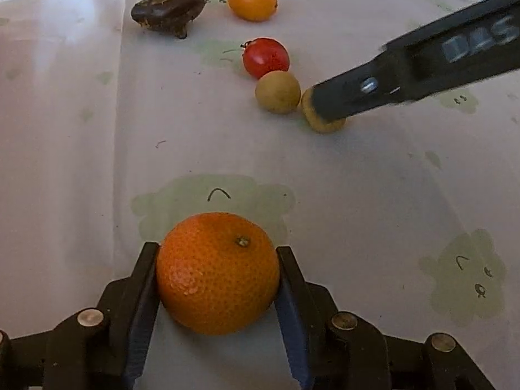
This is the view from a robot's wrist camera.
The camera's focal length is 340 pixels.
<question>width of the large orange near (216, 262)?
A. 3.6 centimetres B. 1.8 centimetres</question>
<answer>A. 3.6 centimetres</answer>
